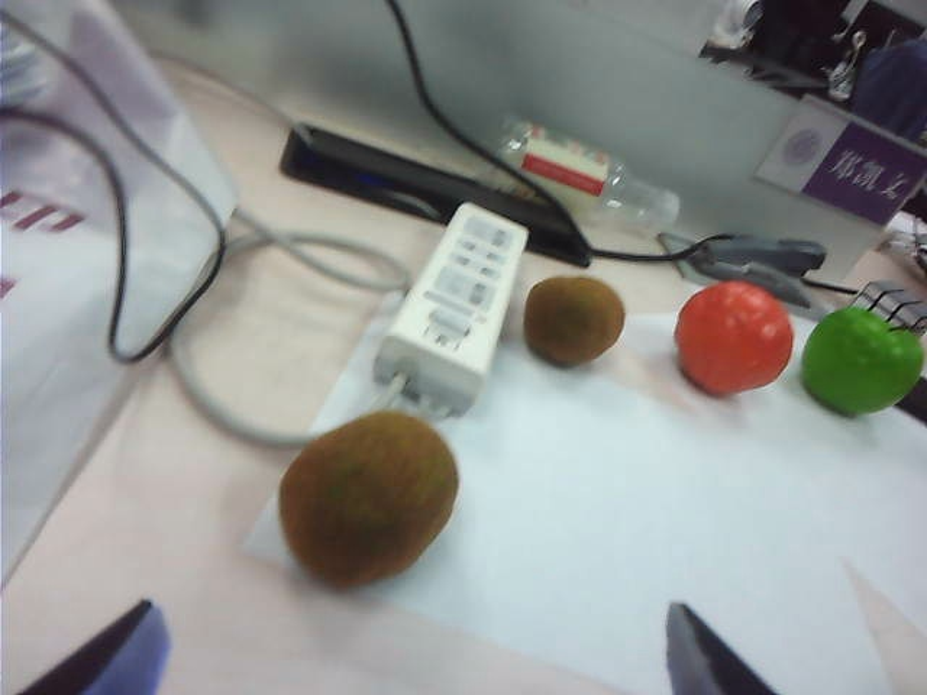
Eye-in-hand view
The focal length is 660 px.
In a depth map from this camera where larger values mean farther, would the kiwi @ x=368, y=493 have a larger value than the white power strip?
no
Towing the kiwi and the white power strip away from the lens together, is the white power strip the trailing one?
no
